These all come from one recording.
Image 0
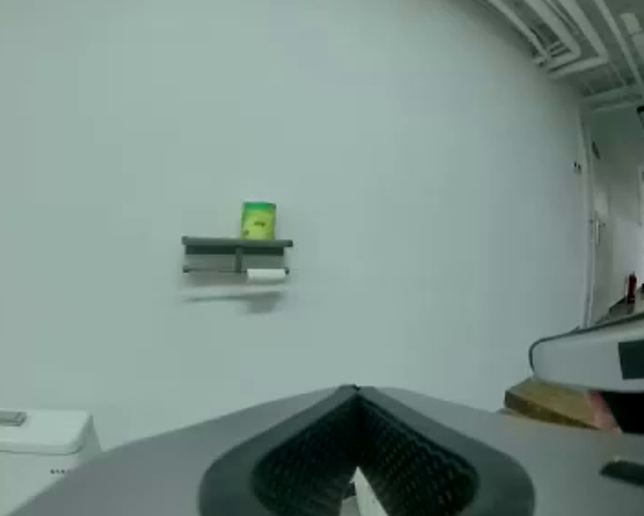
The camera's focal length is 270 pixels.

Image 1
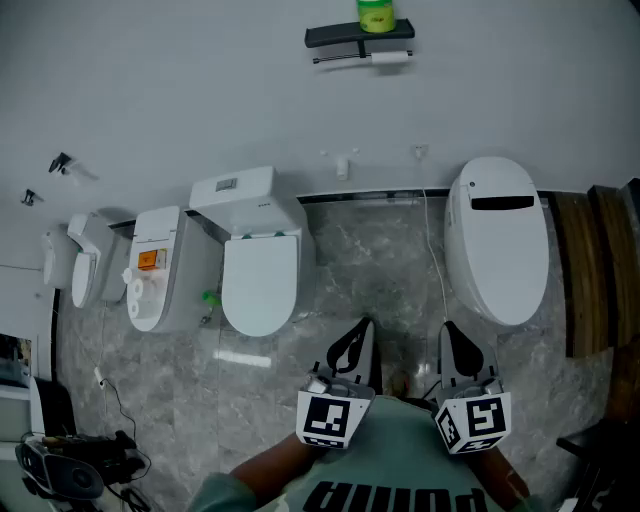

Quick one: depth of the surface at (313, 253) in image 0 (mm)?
892 millimetres.
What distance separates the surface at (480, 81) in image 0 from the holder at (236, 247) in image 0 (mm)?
1479 millimetres.
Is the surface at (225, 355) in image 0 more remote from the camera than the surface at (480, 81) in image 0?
No.
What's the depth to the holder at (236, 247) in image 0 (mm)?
728 millimetres.
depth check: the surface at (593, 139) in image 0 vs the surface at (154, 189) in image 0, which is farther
The surface at (593, 139) in image 0.
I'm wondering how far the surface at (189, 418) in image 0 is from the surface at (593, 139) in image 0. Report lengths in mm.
3599 millimetres.
